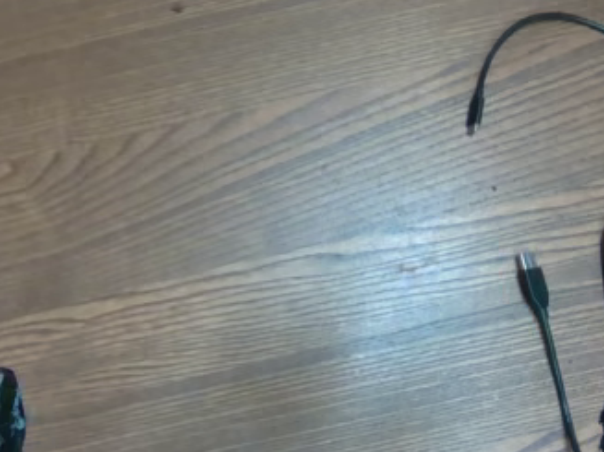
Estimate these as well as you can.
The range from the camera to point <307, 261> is 45.0 cm.
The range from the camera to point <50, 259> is 46.2 cm.
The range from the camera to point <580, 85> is 46.5 cm.
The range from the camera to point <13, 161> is 48.0 cm.
